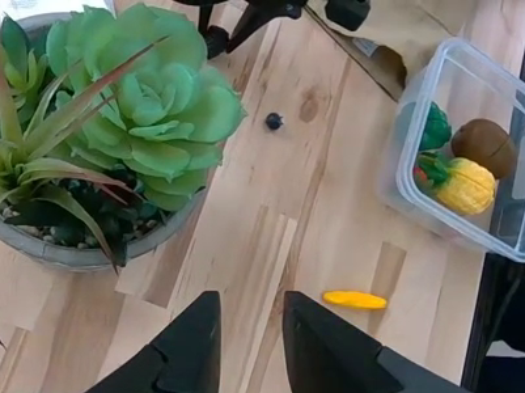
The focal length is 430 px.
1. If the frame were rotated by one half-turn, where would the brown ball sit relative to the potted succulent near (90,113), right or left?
left
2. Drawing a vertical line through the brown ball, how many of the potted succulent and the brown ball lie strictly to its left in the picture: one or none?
one
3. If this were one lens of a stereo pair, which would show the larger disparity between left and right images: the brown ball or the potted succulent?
the potted succulent
